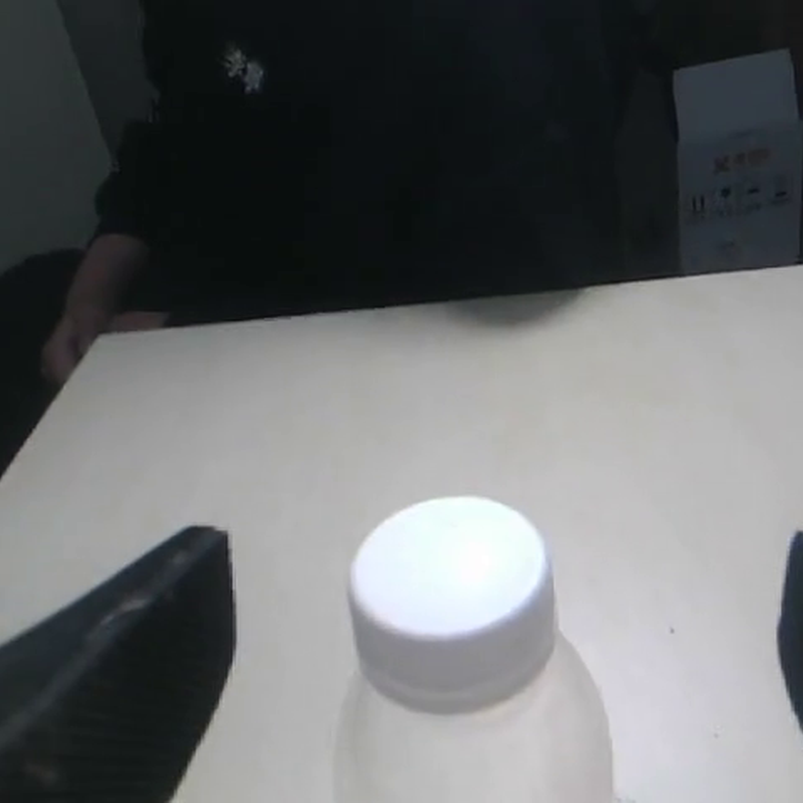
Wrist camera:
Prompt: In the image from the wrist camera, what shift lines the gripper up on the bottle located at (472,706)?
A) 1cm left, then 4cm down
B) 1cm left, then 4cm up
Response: A

